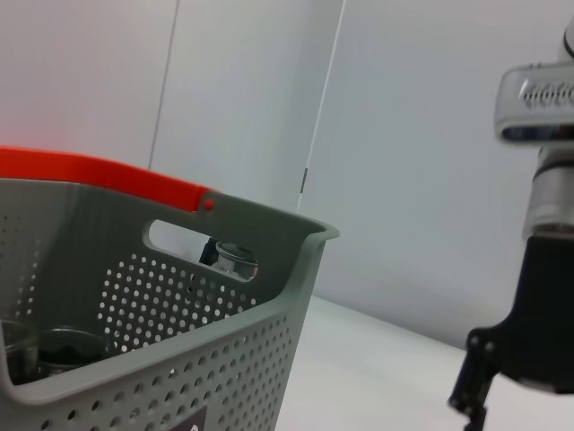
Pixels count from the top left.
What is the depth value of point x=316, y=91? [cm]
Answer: 89.7 cm
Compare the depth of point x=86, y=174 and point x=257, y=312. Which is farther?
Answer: Point x=86, y=174
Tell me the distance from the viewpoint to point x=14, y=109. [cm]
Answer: 42.2 cm
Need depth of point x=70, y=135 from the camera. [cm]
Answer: 47.4 cm
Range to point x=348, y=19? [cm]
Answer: 88.9 cm
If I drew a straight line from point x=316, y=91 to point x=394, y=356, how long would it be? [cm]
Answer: 43.9 cm
